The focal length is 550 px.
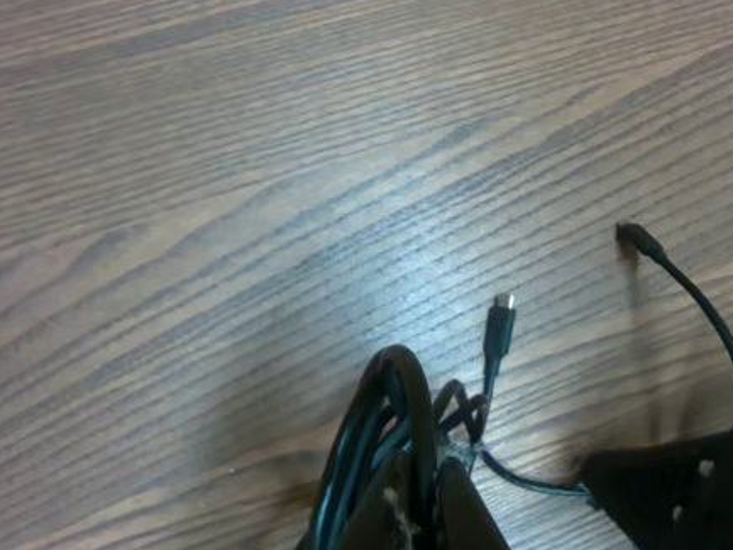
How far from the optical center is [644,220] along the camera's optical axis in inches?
11.15

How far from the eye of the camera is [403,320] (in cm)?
27.1

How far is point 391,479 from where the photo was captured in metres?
0.080

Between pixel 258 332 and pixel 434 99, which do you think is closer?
pixel 258 332

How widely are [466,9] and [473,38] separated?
0.056 feet

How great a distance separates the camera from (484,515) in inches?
2.70

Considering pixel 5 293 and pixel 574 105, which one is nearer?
pixel 5 293

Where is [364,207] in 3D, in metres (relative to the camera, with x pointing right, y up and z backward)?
(0.000, 0.034, -0.278)

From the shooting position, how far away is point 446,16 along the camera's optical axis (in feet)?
0.970

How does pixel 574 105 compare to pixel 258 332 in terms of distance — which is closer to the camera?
pixel 258 332

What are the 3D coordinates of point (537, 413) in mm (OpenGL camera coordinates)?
(86, -70, -266)

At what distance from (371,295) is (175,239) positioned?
0.096 metres

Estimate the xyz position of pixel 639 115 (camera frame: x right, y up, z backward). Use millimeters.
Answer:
(152, 89, -292)

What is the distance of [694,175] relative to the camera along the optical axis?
28.9 centimetres

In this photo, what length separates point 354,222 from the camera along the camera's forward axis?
0.908 feet

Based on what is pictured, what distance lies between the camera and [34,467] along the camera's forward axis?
10.06 inches

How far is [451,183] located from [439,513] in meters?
0.228

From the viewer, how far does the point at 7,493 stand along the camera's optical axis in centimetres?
25.4

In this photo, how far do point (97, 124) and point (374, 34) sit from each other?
0.143 meters

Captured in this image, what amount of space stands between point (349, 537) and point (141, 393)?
22.2 centimetres

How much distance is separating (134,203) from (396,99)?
13.8 cm
